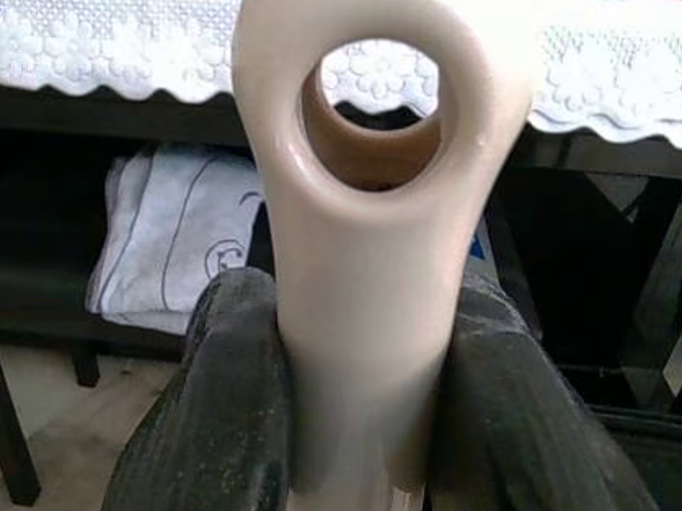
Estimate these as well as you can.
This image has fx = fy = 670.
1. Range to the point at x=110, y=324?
Roughly 76.2 centimetres
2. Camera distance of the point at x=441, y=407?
Roughly 7.9 centimetres
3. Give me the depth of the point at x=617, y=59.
Roughly 62.5 centimetres
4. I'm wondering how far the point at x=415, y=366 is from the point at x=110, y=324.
Roughly 74.6 centimetres
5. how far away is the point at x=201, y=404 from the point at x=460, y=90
Roughly 3.8 centimetres
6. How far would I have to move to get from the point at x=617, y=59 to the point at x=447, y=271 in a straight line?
Roughly 63.4 centimetres
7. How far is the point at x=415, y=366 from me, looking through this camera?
Roughly 7.3 centimetres
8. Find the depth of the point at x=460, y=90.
Roughly 6.1 centimetres
